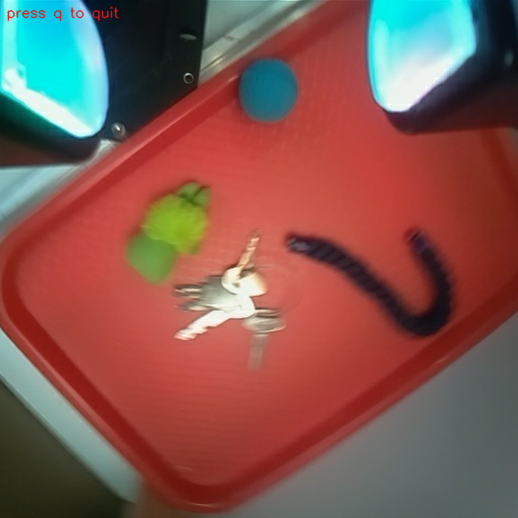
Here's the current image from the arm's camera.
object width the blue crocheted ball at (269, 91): 4.0 cm
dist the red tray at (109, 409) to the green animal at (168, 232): 15.7 cm
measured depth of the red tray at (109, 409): 28.6 cm
